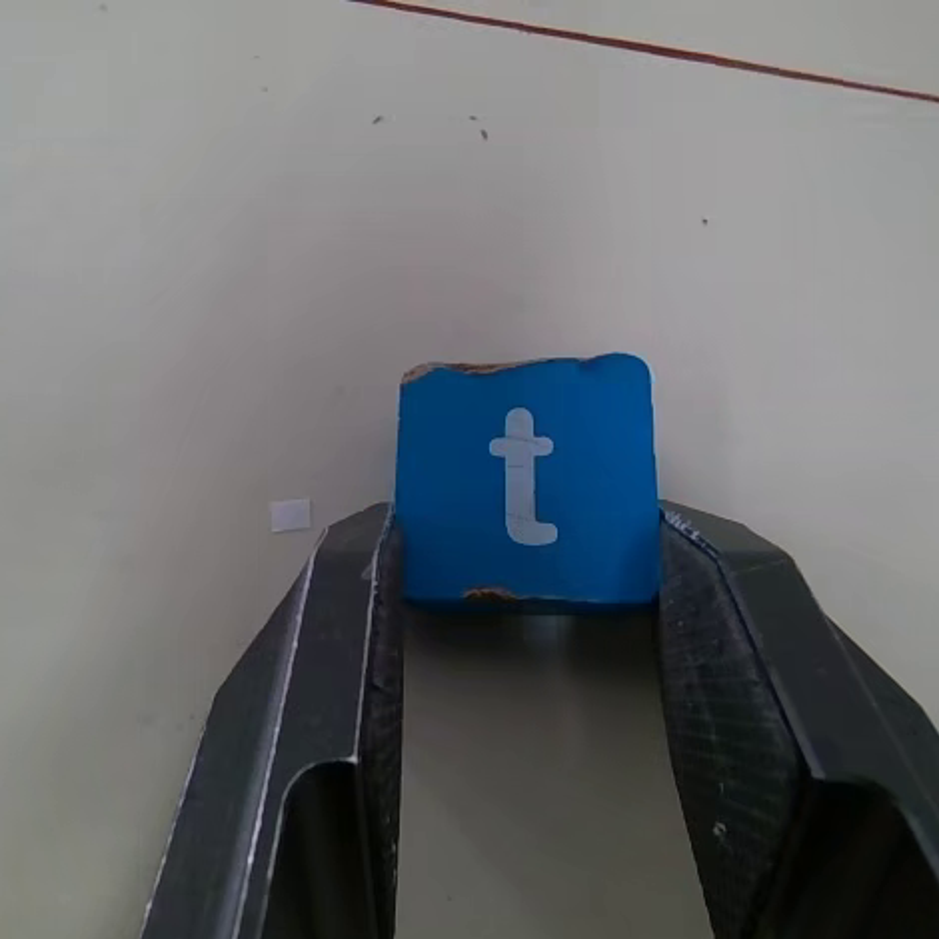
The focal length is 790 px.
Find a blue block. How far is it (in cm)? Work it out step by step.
Position in the image: (526, 480)
Edge pixels: (398, 480), (656, 480)
Size in pixels = 656 - 398 = 258 px
Physical size ~ 3.2 cm
Distance = focal length * physical size / size in pixels = 790 * 3.2 / 258 = 9.8 cm
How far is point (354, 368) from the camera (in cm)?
11.8
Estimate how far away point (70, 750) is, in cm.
9.6
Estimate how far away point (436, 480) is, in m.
0.100
